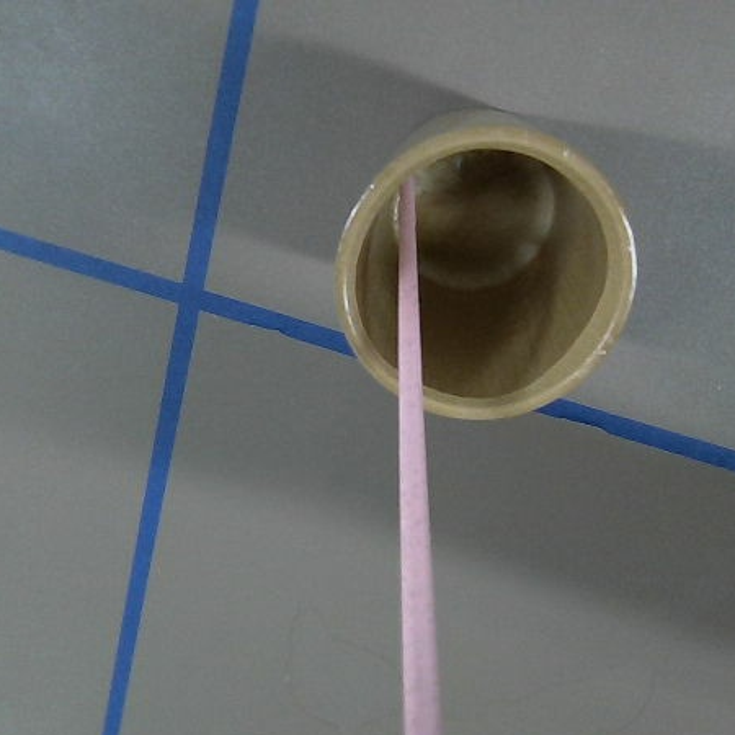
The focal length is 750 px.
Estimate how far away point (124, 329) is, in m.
0.36
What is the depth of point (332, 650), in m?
0.42
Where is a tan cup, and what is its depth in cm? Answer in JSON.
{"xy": [526, 240], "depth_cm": 31.8}
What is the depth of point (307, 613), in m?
0.41
